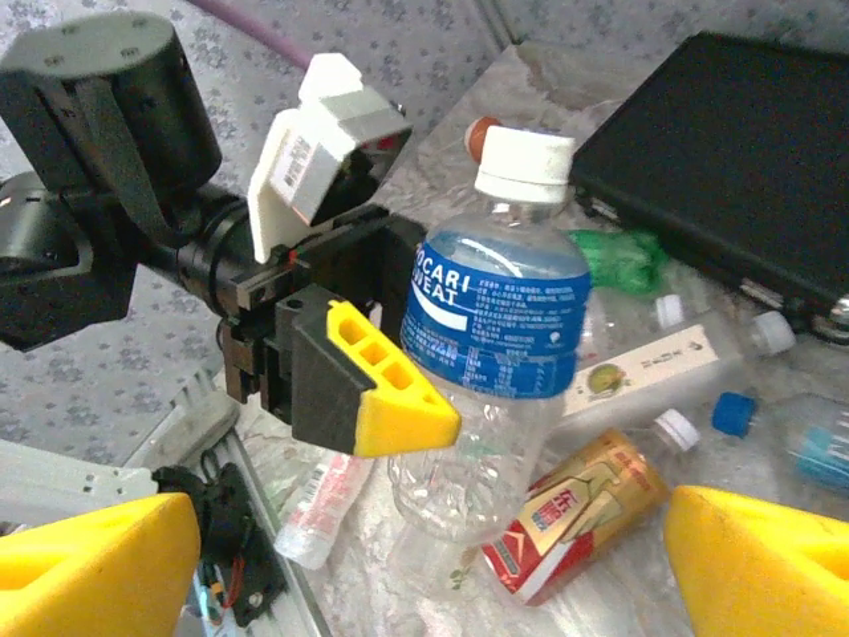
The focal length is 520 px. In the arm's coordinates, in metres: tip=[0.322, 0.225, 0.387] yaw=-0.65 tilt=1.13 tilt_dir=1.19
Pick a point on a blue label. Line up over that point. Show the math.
Blue label: pixel (499, 335)
Going straight down, the gripper lands at: (695, 636)
Error right in the image ≈ -0.003 m
Error up in the image ≈ 0.070 m
Image right, in the arm's axes = (cos(yaw), sin(yaw)) = (cos(-0.65), sin(-0.65)) = (0.796, -0.605)
Image up, in the arm's axes = (-sin(yaw), cos(yaw)) = (0.605, 0.796)
Move = error right × image right + error up × image up = -0.003 × (0.796, -0.605) + 0.070 × (0.605, 0.796) = (0.040, 0.058) m
Goal = tip + move = (0.322, 0.225) + (0.040, 0.058) = (0.362, 0.283) m
Distance to move = √(0.040² + 0.058²) = 0.070 m
Already lined up (within 0.02 m)? 0.070 ≥ 0.02, so no
